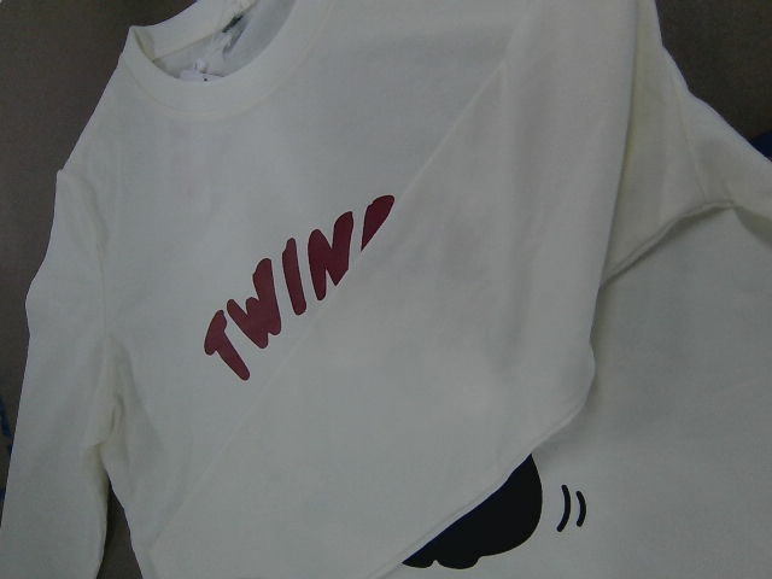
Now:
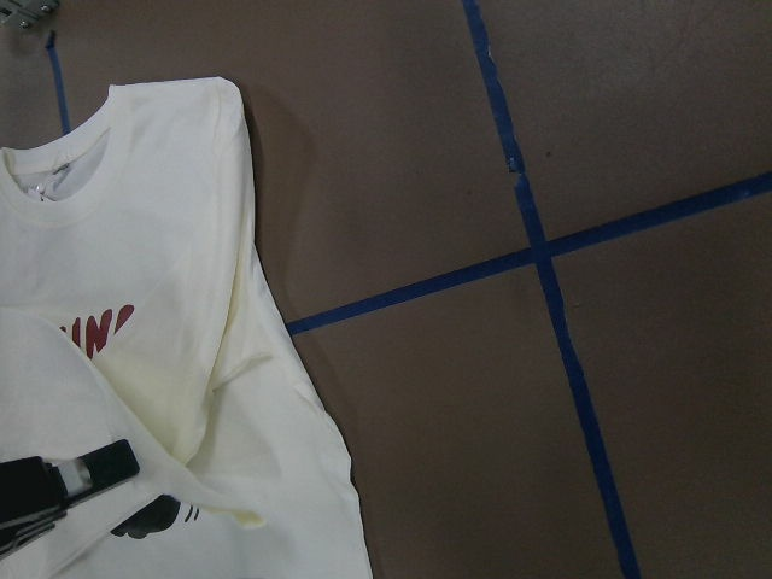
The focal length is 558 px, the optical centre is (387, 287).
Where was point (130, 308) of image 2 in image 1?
[388, 200]
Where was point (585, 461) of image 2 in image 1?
out of view
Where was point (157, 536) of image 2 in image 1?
[498, 560]
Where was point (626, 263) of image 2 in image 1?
out of view
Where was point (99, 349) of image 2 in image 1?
[337, 279]
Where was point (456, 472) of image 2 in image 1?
out of view
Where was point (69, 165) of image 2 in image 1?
[244, 15]
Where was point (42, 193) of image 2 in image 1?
[204, 71]
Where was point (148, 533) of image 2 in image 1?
[482, 557]
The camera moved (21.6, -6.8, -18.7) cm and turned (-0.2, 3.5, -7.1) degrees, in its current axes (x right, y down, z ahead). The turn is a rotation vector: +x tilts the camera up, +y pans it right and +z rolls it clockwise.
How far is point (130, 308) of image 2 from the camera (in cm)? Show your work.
In image 1: (388, 200)
Lens distortion: small
Without the rotation = (388, 200) rotated by (0.2, -3.5, 7.1) degrees = (365, 197)
Disparity in x = 365 - 130 = 235 px
Pixels from centre = 365 - 387 = -22 px
Depth = (focal length × move right - pixels from centre × move ahead) / disparity = (558 × 21.6 - (-22) × (-18.7)) / 235 = (12052.8 - 411.4) / 235 = 11641.4 / 235 = 49.5 cm
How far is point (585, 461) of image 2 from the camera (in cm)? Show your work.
In image 1: out of view, so can't triangulate
Depth ≈ 33.1 cm
